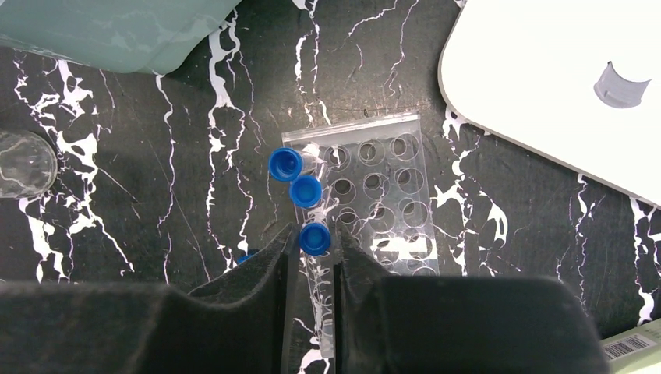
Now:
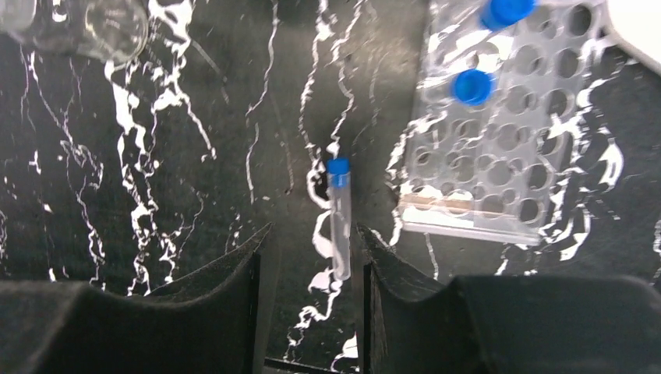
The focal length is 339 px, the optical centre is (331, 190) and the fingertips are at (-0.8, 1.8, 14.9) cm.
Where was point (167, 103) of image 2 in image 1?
[81, 226]
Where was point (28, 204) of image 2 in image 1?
out of view
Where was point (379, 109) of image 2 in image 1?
[278, 204]
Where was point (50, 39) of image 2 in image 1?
out of view
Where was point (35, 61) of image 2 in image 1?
out of view
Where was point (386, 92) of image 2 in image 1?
[281, 189]
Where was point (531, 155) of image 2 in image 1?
[424, 224]
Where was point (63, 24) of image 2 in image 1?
out of view
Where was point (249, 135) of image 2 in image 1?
[163, 245]
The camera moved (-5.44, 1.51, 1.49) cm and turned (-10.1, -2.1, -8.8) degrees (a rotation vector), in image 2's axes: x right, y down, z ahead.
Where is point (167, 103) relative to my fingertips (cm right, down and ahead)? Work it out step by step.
Match in image 1: (81, 226)
Lens distortion: small
Without the rotation = (81, 226) rotated by (10.1, 2.1, 8.8) degrees = (100, 129)
Shift in x = 100 - 167 = -67 px
Pixels from centre = 100 - 331 = -231 px
Depth = (focal length * move right - pixels from centre * move ahead) / shift = (339 * (-5.44) - (-231) * 1.49) / (-67) = (-1844.16 - (-344.19)) / (-67) = -1499.97 / (-67) = 22.4 cm
Right of the camera = (x - centre x) * depth / focal length = (167 - 331) * 22.4 / 339 = -10.8 cm
Down from the camera = (y - centre y) * depth / focal length = (103 - 190) * 22.4 / 339 = -5.7 cm
From the fingertips = (right, down, depth) - fingertips = (-10.8, -5.7, 22.4) - (-0.8, 1.8, 14.9) = (-10.0, -7.5, 7.5) cm
Between the fingers? no
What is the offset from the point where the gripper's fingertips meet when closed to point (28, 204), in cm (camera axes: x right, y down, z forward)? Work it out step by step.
Match in image 1: out of view, so can't triangulate
Depth: about 25.1 cm
Right of the camera: about -22.7 cm
Down from the camera: about 1.1 cm
From the fingertips = (right, down, depth) - fingertips = (-22.7, 1.1, 25.1) - (-0.8, 1.8, 14.9) = (-21.9, -0.7, 10.2) cm
Between the fingers? no
